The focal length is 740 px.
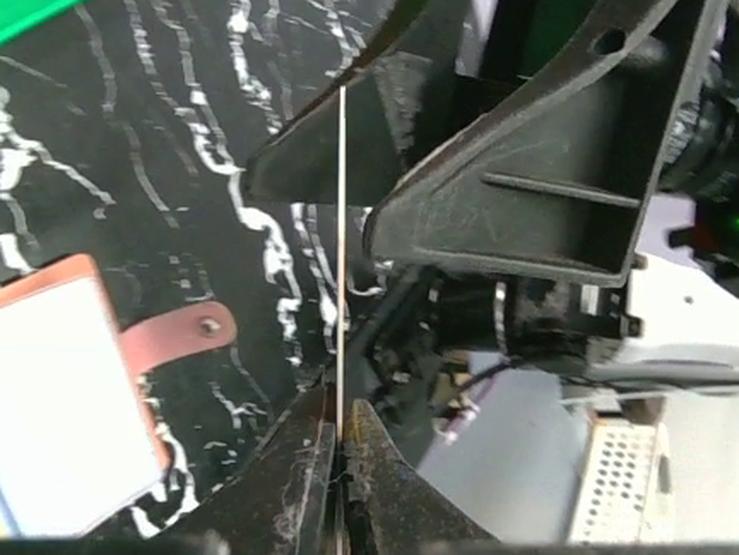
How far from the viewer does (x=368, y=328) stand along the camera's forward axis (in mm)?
497

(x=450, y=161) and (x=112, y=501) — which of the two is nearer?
(x=450, y=161)

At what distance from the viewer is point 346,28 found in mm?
491

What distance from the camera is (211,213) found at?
1.230ft

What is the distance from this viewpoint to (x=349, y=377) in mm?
476

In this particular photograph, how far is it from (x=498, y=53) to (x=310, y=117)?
72 mm

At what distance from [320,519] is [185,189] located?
30.1cm

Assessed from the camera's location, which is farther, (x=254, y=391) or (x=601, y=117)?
(x=254, y=391)

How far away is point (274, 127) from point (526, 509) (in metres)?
0.512

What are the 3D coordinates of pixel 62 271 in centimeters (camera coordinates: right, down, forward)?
(-12.3, -0.2, 29.3)

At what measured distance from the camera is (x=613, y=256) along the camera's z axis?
0.696 ft

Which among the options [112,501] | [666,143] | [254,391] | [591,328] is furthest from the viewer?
[591,328]

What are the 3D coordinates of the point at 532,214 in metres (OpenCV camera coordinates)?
(0.045, -0.017, 0.205)

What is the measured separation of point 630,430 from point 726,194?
738 millimetres

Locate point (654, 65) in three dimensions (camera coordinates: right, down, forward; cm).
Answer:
(7.6, -5.6, 20.2)

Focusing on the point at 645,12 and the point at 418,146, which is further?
the point at 418,146

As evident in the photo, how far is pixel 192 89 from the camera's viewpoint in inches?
14.40

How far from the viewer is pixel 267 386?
40.8 cm

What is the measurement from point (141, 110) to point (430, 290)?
28.0 cm

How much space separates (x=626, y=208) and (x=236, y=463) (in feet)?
0.827

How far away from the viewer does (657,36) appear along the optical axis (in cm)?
20.3

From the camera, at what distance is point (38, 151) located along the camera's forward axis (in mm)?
290

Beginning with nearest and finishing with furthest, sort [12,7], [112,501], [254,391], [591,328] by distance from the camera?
1. [12,7]
2. [112,501]
3. [254,391]
4. [591,328]
